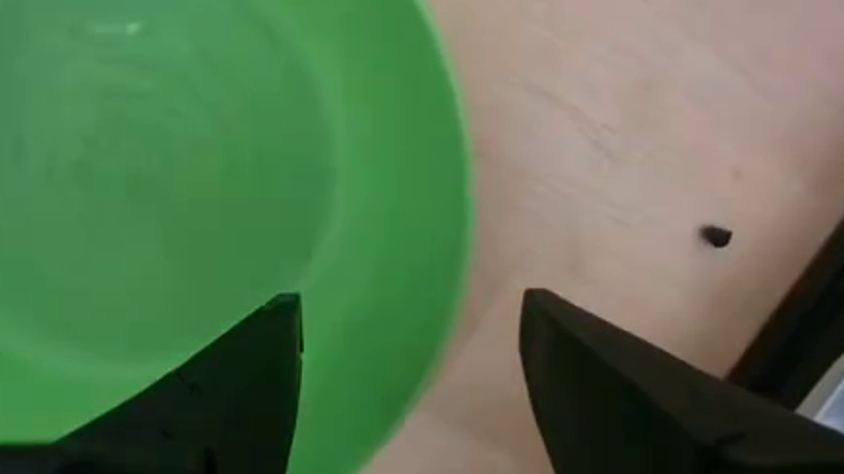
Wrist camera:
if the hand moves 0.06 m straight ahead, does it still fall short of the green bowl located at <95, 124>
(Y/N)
N.
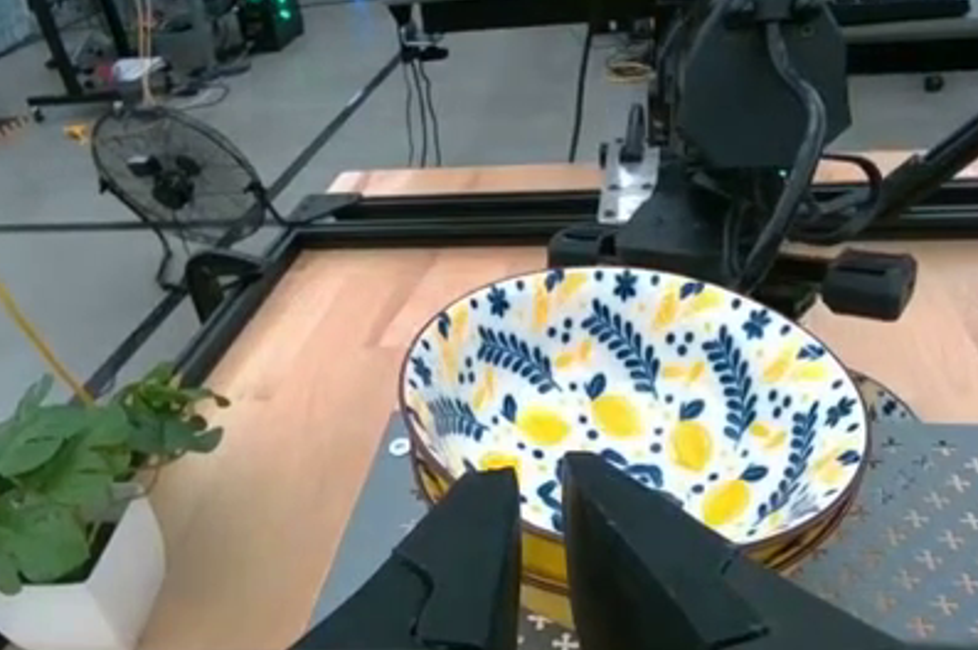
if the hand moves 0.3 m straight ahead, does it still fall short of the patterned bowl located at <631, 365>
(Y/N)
N.
